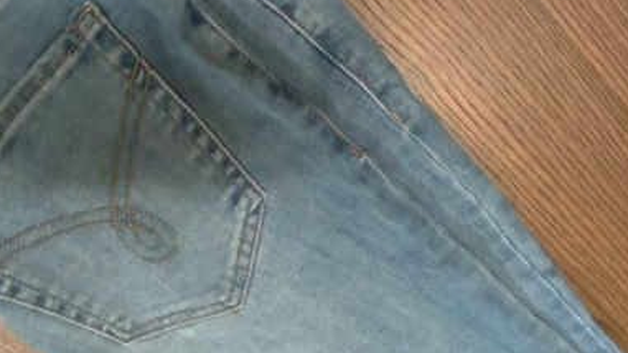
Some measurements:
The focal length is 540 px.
How far is pixel 285,157 from me, looking through this camera in millimetres?

277 mm

How far into the scene is pixel 43,124, counting from the camera in millimetres?

246 mm

Give me the depth of pixel 477,307. Report lengths in millimetres.

321 mm

Quick check: how far is pixel 285,157 from pixel 139,20 in millimetres?

94 mm

How far is pixel 43,124 located from pixel 109,210 in millimetres?

51 mm

Say the depth of pixel 506,53. Report lengths in millimetres.

294 mm

Need to know if pixel 25,338 is further from the camera than pixel 139,20. Answer yes or no.

yes

